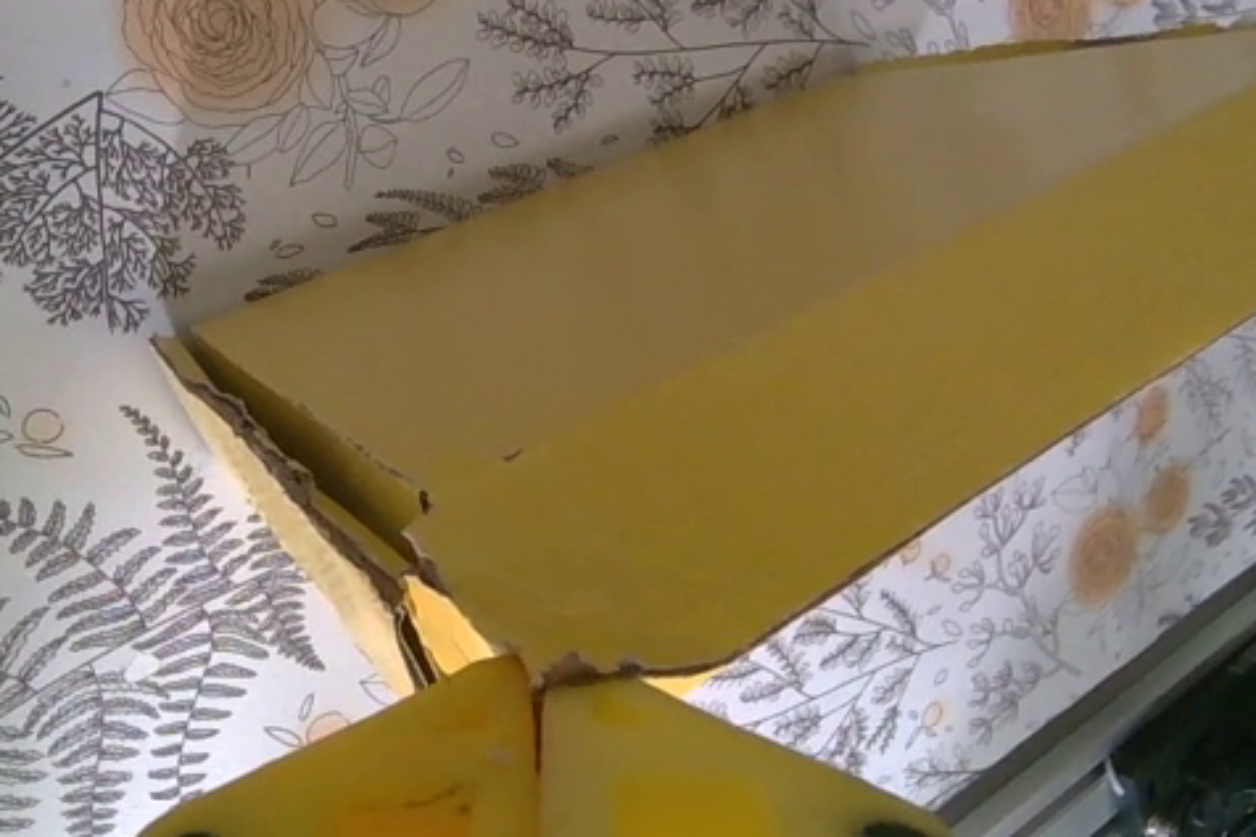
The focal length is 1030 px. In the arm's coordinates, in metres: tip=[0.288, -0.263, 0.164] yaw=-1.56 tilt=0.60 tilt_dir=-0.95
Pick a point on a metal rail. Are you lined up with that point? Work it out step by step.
Metal rail: pixel (1048, 822)
Where the gripper would land if lowered vertically: (216, 436)
Gap right in the image ≈ 0.309 m
Gap up in the image ≈ -0.193 m
Image right, in the arm's axes = (cos(yaw), sin(yaw)) = (cos(-1.56), sin(-1.56)) = (0.011, -1.000)
Image up, in the arm's axes = (-sin(yaw), cos(yaw)) = (1.000, 0.011)
Move = gap right × image right + gap up × image up = 0.309 × (0.011, -1.000) + (-0.193) × (1.000, 0.011) = (-0.190, -0.311) m
Target = tip + move = (0.288, -0.263) + (-0.190, -0.311) = (0.098, -0.574) m
Distance to move = √((-0.190)² + (-0.311)²) = 0.364 m
Lined up (within 0.02 m)? 0.364 ≥ 0.02, so no
